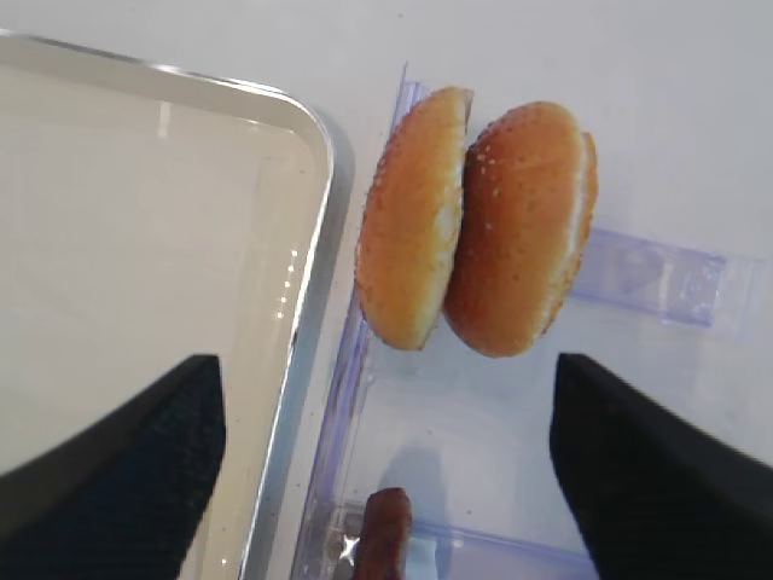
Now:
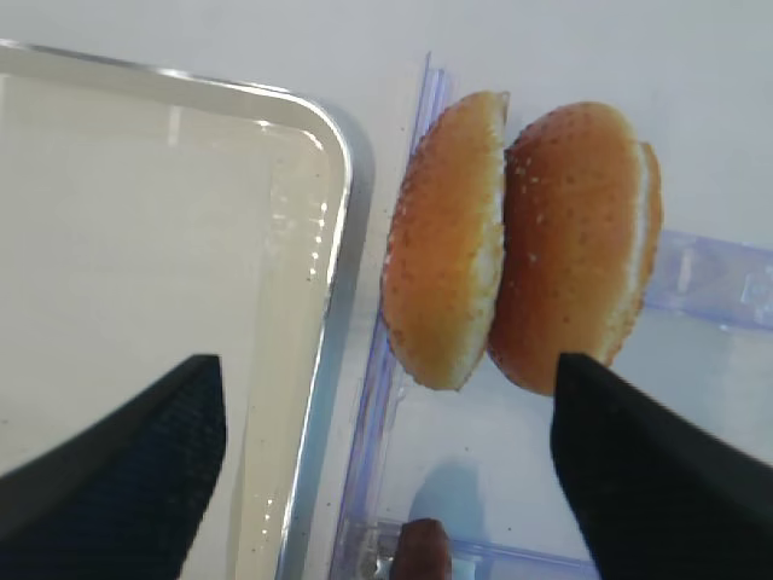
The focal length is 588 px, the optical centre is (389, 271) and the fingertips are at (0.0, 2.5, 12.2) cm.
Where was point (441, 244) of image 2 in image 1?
[408, 204]
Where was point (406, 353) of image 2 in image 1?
[375, 307]
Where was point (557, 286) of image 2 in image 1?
[508, 249]
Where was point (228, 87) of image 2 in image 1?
[223, 85]
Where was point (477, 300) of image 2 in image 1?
[438, 252]
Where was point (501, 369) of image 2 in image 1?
[461, 335]
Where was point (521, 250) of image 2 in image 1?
[479, 221]
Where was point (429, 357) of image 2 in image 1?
[395, 308]
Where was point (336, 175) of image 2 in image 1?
[319, 171]
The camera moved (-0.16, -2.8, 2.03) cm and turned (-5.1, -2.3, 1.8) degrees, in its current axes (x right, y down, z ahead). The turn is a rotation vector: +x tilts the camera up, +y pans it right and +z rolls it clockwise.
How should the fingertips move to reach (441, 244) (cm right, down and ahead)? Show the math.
Match in image 1: (408, 204)
Lens distortion: small
Corrected for the turn = (408, 204) rotated by (5.1, 2.3, -1.8) degrees = (429, 149)
Parallax in y = 149 − 244 = -95 px
Pixels from centre = 149 − 271 = -122 px
Depth = (focal length × move down − pixels from centre × move ahead) / parallax = (588 × (-2.8) − (-122) × 2.03) / (-95) = (-1646.4 − (-247.66)) / (-95) = -1398.74 / (-95) = 14.7 cm
Right of the camera = (x − centre x) × depth / focal length = (441 − 389) × 14.7 / 588 = 1.3 cm
Down from the camera = (y − centre y) × depth / focal length = (244 − 271) × 14.7 / 588 = -0.7 cm
From the fingertips = (right, down, depth) − fingertips = (1.3, -0.7, 14.7) − (0.0, 2.5, 12.2) = (1.3, -3.2, 2.5) cm
Would closing now pinch that exact spot? no
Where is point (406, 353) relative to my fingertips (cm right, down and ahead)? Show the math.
Match in image 1: (375, 307)
Lens distortion: small
Corrected for the turn = (375, 307) rotated by (5.1, 2.3, -1.8) degrees = (399, 255)
Parallax in y = 255 − 353 = -98 px
Pixels from centre = 255 − 271 = -16 px
Depth = (focal length × move down − pixels from centre × move ahead) / parallax = (588 × (-2.8) − (-16) × 2.03) / (-98) = (-1646.4 − (-32.48)) / (-98) = -1613.92 / (-98) = 16.5 cm
Right of the camera = (x − centre x) × depth / focal length = (406 − 389) × 16.5 / 588 = 0.5 cm
Down from the camera = (y − centre y) × depth / focal length = (353 − 271) × 16.5 / 588 = 2.3 cm
From the fingertips = (right, down, depth) − fingertips = (0.5, 2.3, 16.5) − (0.0, 2.5, 12.2) = (0.5, -0.2, 4.3) cm
Would closing now pinch that exact spot? no
